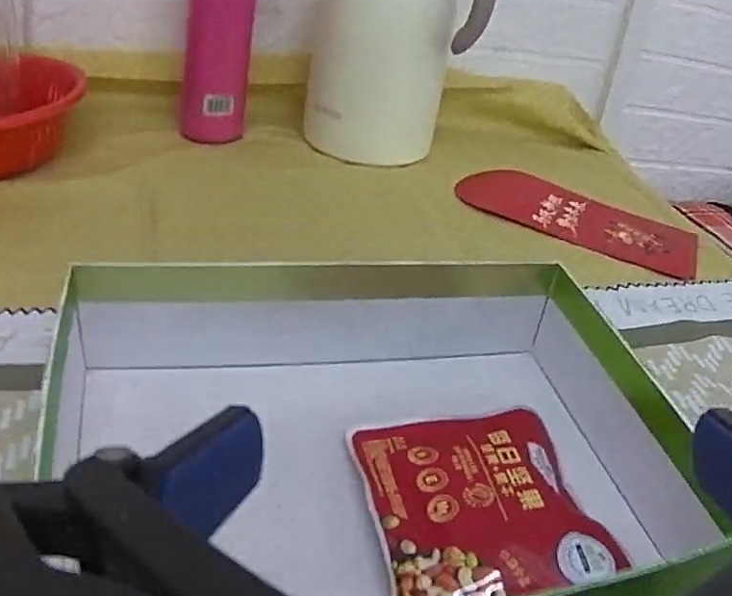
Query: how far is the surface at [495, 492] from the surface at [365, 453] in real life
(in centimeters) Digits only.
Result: 7.1
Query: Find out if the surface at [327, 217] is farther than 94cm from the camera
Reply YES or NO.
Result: NO
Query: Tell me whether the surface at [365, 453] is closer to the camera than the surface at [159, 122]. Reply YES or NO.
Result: YES
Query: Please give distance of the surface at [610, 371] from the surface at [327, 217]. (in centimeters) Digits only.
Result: 28.5
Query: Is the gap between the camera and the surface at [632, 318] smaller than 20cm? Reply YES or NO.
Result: NO
